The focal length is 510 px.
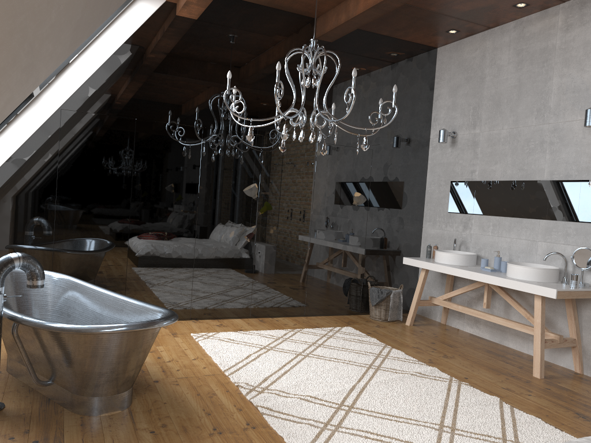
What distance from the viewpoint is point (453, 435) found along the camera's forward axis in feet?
9.88

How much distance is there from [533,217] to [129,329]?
397cm

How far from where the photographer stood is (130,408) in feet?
10.1

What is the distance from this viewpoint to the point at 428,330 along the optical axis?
5.67m

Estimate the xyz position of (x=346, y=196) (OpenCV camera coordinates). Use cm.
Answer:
(60, -29, 601)

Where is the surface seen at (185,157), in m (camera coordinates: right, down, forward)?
(-1.12, -0.65, 5.19)

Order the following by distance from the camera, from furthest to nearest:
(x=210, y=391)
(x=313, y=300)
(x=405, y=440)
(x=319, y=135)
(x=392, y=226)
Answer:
1. (x=392, y=226)
2. (x=313, y=300)
3. (x=319, y=135)
4. (x=210, y=391)
5. (x=405, y=440)

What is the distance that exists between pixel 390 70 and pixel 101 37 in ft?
10.7

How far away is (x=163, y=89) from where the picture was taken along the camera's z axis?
5.06 m

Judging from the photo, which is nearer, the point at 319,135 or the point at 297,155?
the point at 319,135

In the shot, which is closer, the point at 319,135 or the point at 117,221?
the point at 319,135

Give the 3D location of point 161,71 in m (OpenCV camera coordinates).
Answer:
(-1.32, -1.48, 5.04)

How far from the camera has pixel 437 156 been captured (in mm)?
6319

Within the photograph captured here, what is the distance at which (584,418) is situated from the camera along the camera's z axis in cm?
344

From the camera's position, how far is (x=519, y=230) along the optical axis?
514 centimetres

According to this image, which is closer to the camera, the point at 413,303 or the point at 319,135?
the point at 319,135

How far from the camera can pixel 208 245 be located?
5.35m

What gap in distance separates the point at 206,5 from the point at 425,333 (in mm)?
3970

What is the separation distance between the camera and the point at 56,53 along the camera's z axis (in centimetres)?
267

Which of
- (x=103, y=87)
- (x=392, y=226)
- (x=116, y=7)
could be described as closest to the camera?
(x=116, y=7)

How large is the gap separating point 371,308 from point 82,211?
3.32 m

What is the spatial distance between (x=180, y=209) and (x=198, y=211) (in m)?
0.18

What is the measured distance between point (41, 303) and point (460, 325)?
14.1 feet
